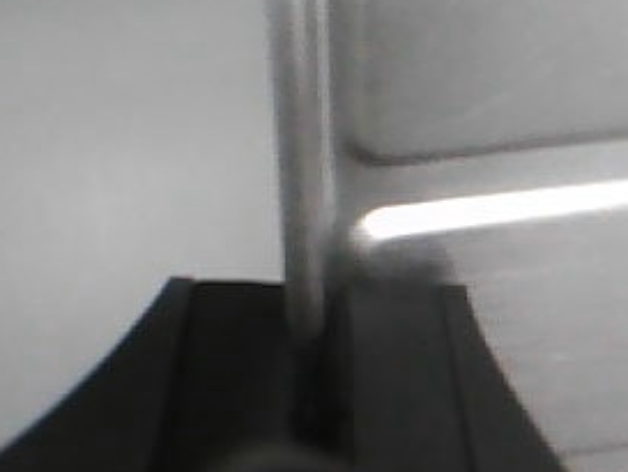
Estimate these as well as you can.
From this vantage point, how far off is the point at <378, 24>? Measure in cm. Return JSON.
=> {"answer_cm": 11.7}
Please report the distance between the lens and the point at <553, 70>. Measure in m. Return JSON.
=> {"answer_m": 0.118}
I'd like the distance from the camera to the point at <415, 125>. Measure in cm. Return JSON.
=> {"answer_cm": 11.8}
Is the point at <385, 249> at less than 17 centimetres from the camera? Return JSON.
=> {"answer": true}
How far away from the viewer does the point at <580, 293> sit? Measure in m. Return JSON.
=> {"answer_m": 0.129}
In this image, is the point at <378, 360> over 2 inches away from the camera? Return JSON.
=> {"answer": true}
